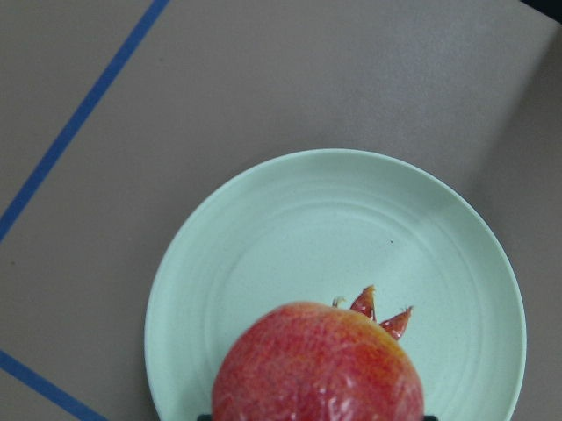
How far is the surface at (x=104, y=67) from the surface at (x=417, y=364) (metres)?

around 0.295 metres

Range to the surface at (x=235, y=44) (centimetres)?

around 28.8 centimetres

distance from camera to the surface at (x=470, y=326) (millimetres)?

around 257 millimetres

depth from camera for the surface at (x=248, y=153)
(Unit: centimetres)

around 28.0 centimetres

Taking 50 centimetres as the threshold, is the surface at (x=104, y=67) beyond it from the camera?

no

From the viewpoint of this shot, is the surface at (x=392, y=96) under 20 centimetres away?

no

